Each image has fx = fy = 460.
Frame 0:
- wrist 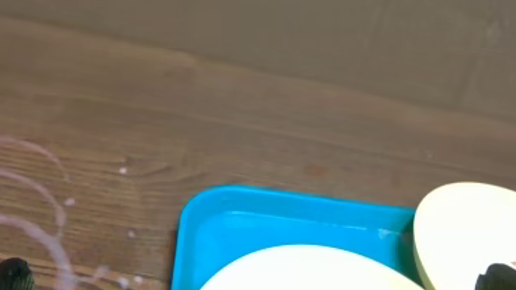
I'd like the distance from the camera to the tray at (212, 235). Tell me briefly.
33.5 cm, roughly.
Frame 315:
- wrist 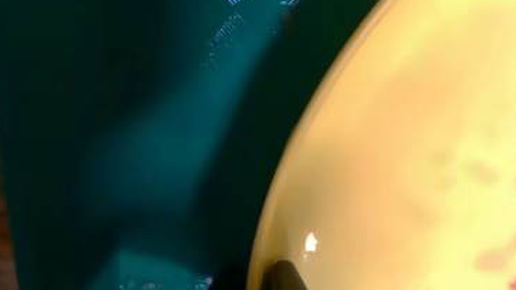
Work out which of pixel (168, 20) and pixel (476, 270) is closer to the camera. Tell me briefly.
Pixel (168, 20), by the look of it.
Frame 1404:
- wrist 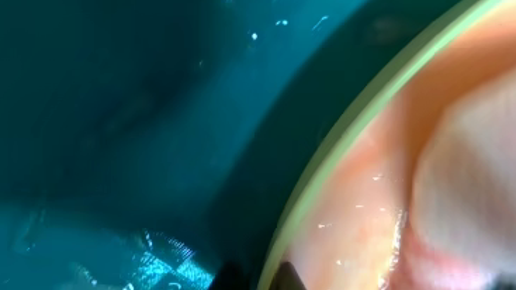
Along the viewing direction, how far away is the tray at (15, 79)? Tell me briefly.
Close to 7.5 cm.
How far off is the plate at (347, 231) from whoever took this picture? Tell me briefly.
Approximately 10.2 cm.
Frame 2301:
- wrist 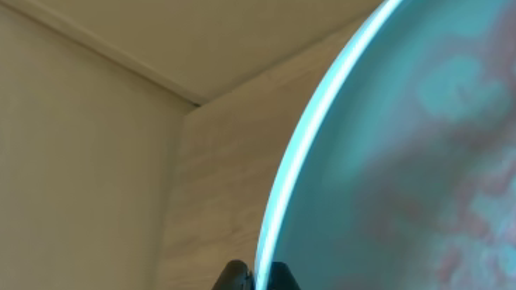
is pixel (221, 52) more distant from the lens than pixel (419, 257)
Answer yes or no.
Yes
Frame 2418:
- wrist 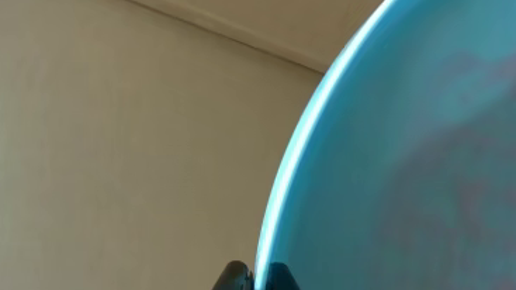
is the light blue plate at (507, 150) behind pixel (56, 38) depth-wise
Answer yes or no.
No
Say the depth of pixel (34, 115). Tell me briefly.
66.1 cm from the camera.
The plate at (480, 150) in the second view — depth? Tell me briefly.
About 9.5 cm.
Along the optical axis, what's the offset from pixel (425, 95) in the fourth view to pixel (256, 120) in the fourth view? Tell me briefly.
Just about 59.6 cm.
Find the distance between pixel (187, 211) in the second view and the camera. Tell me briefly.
Roughly 9.3 cm.
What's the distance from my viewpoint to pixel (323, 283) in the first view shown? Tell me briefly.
30.6 cm from the camera.
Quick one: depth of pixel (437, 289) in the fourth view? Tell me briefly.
12.6 cm from the camera.
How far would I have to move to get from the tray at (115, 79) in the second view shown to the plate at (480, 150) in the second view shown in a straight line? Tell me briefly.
approx 7.4 cm
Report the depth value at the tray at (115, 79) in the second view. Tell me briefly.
Estimated at 8.1 cm.
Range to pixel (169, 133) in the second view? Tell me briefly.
Somewhere near 8.6 cm.
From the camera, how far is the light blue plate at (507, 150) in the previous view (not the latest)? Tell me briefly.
Looks like 13.3 cm.
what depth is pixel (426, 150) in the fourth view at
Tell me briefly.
I'd say 12.0 cm.
